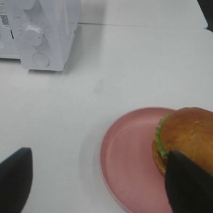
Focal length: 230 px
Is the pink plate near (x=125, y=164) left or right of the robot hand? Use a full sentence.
Relative to my fingers, the pink plate near (x=125, y=164) is on my right.
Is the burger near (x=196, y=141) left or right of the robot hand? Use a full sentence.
Relative to my fingers, the burger near (x=196, y=141) is on my right.
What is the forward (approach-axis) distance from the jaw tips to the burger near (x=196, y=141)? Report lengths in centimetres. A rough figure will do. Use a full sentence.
The approach-axis offset between the TCP and the burger near (x=196, y=141) is 15 centimetres.
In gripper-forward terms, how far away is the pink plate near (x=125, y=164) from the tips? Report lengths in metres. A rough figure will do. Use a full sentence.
The forward distance from the fingertips along the gripper's axis to the pink plate near (x=125, y=164) is 0.22 metres.
